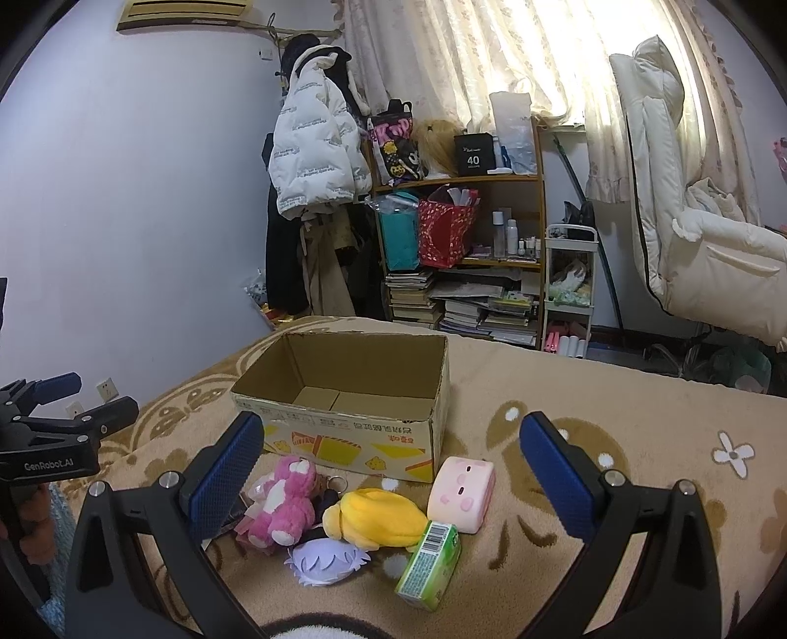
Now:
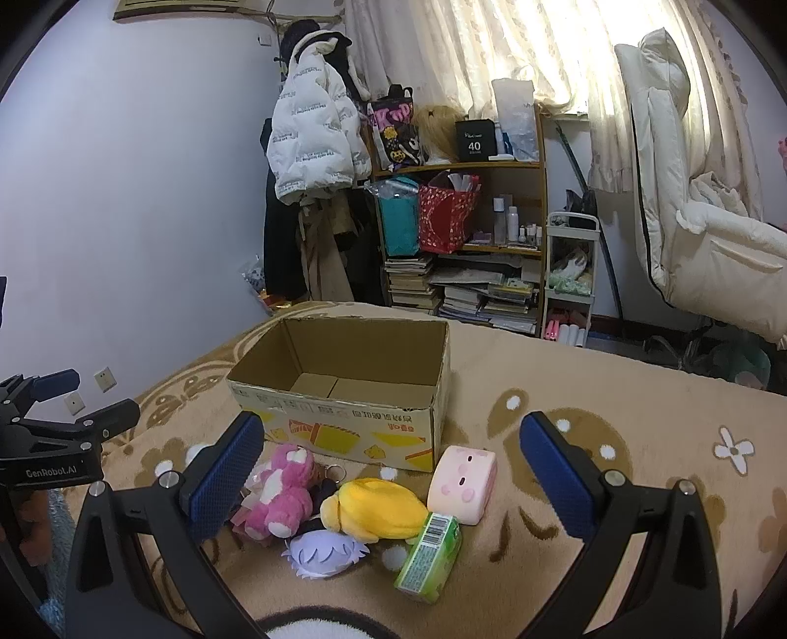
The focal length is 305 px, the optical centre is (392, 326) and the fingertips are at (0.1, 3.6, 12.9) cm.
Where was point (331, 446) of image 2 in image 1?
[333, 457]
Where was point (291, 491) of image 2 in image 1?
[294, 501]
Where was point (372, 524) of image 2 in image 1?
[372, 532]
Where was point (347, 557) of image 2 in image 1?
[349, 564]
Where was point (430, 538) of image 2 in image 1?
[430, 545]
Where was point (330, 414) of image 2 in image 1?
[332, 426]
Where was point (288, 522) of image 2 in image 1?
[291, 530]
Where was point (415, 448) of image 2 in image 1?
[415, 459]
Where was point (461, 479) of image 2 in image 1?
[460, 489]
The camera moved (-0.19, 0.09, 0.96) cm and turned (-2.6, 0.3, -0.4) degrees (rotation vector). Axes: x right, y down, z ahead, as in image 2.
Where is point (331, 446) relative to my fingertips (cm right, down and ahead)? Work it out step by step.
Match in image 1: (333, 457)
Lens distortion: small
Corrected for the turn = (333, 457) rotated by (2.6, -0.3, 0.4) degrees = (332, 441)
Parallax in y = 441 - 446 = -5 px, too small to triangulate
Depth: about 32.6 cm
Right of the camera: about -7.0 cm
Down from the camera: about 13.8 cm
Offset = (right, down, depth) - fingertips = (-7.0, 13.8, 32.6) - (0.1, 3.6, 12.9) = (-7.1, 10.2, 19.7) cm
If I closed now, would that point be between the fingertips? no
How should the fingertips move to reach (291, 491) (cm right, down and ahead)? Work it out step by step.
Match in image 1: (294, 501)
Lens distortion: too large to triangulate
Depth: about 23.8 cm
Right of the camera: about -9.2 cm
Down from the camera: about 15.1 cm
Offset = (right, down, depth) - fingertips = (-9.2, 15.1, 23.8) - (0.1, 3.6, 12.9) = (-9.3, 11.5, 10.9) cm
If I closed now, would that point be between the fingertips? no
